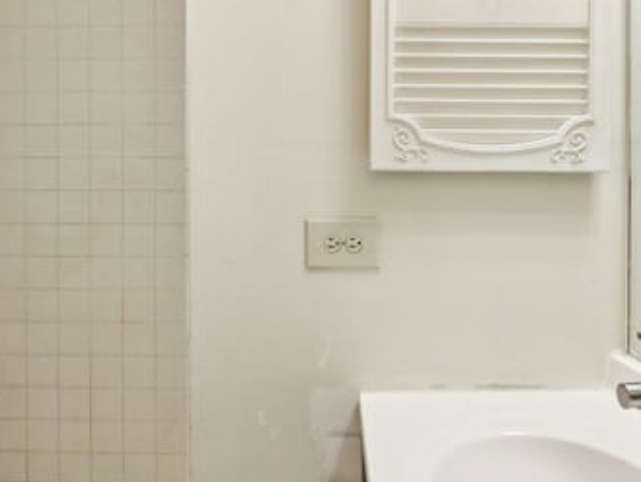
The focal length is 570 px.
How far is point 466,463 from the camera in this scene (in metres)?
0.90

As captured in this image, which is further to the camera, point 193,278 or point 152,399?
point 152,399

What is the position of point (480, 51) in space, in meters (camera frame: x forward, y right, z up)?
(1.02, 0.30, 0.35)

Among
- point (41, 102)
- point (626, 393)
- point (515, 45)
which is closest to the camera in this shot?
point (626, 393)

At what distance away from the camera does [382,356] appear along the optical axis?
1113mm

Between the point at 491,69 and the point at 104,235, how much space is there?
135cm

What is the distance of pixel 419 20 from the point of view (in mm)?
1008

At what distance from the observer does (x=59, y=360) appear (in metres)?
1.89

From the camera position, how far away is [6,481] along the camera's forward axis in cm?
194

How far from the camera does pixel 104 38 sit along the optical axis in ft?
5.90

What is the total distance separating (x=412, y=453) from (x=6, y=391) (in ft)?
5.09

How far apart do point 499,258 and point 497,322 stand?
12 centimetres

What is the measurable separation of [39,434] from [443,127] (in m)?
1.65

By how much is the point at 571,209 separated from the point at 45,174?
1.57 metres

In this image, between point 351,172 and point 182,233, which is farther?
point 182,233

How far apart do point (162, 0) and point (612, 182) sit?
4.75ft

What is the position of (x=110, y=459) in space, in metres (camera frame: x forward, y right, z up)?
(1.92, -0.67, -0.69)

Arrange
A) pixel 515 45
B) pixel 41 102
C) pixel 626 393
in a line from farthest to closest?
1. pixel 41 102
2. pixel 515 45
3. pixel 626 393

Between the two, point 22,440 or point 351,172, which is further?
point 22,440

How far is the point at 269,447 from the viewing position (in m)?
1.13

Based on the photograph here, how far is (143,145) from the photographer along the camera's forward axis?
1.83m

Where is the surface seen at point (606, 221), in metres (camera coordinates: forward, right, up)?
(1.09, 0.55, 0.04)

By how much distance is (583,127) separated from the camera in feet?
3.37
